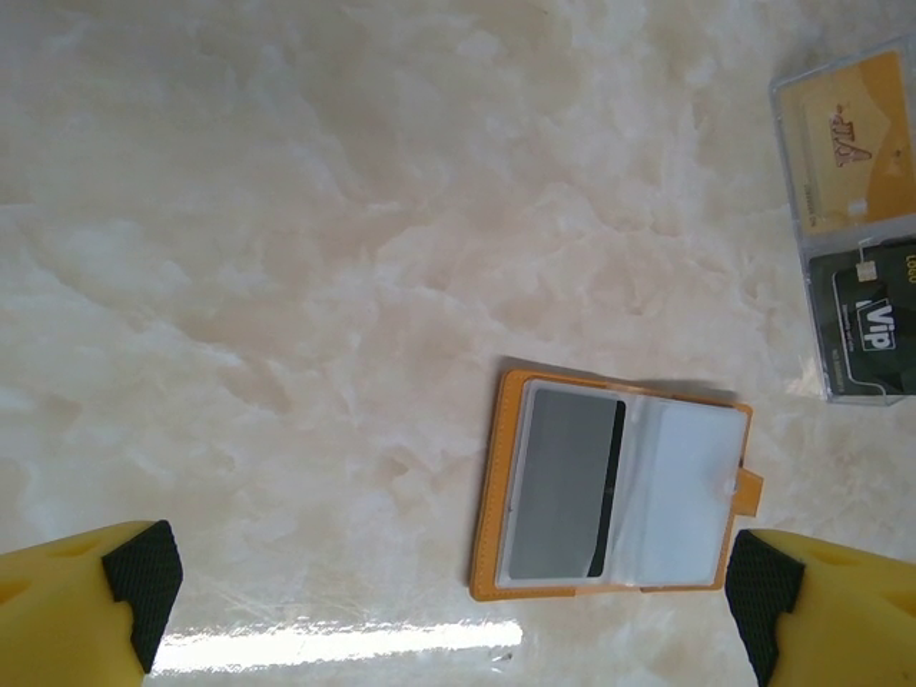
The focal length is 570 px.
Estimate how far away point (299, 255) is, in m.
0.217
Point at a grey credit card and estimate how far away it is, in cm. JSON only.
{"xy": [568, 487], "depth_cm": 26.0}
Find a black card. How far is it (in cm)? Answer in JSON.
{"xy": [872, 329], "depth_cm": 32.6}
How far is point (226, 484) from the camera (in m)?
0.209
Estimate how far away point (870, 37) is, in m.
0.356
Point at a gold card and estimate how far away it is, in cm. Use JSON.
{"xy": [843, 135], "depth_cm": 30.7}
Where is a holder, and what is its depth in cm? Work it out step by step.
Pixel: (617, 493)
Edges: (604, 592), (635, 385)
Size in pixels = √((635 − 604)² + (592 − 385)²) = 209 px
Physical size ≈ 10.2 cm
Distance from the camera = focal length × physical size / size in pixels = 570 × 10.2 / 209 = 27.8 cm
